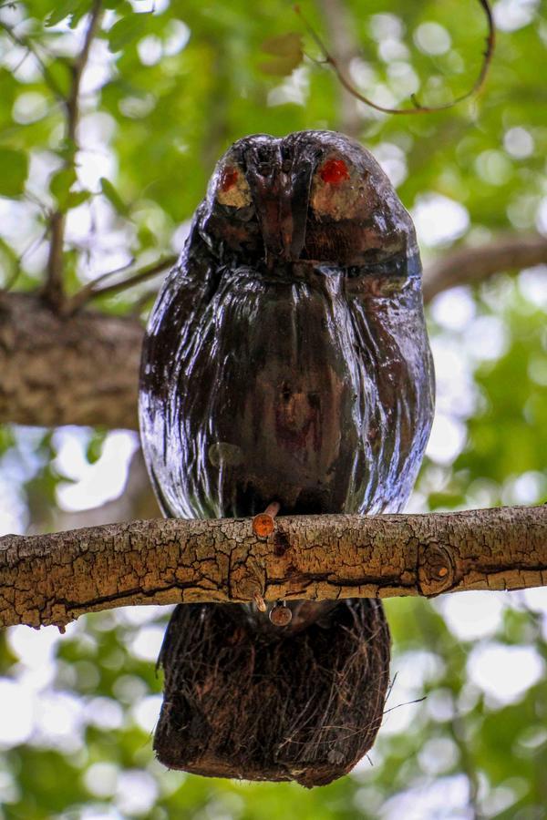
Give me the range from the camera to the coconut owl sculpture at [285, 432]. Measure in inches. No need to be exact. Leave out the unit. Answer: 29
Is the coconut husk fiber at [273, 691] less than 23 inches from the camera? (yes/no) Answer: no
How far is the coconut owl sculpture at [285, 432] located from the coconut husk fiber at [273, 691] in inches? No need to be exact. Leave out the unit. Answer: 6
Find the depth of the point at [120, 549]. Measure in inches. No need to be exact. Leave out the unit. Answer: 27
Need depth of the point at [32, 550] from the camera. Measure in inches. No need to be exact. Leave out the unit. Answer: 28
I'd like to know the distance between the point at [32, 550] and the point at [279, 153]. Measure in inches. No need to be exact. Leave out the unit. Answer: 9
